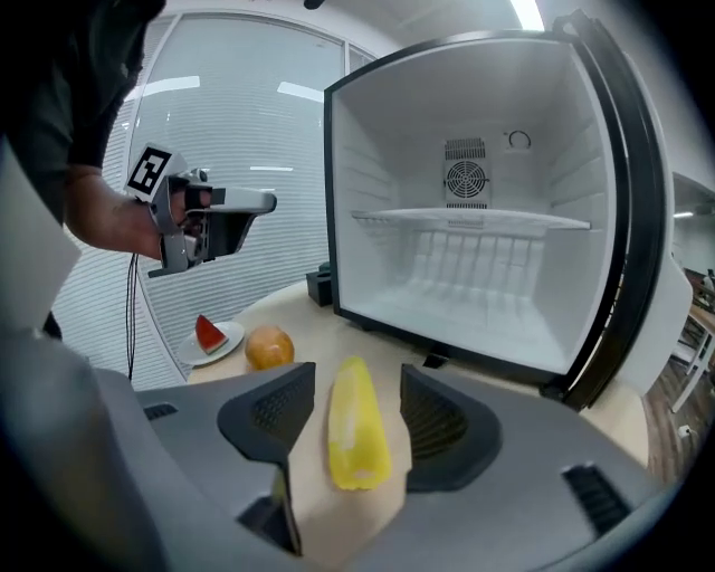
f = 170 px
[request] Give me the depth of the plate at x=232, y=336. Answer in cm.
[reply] 29.3
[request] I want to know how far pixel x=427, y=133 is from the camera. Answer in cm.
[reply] 30.7
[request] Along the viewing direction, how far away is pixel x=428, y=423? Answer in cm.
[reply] 7.2
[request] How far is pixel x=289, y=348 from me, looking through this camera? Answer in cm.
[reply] 22.8
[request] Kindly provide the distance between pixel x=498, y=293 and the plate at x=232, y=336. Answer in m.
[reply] 0.580
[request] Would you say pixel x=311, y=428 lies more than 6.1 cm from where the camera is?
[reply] Yes.
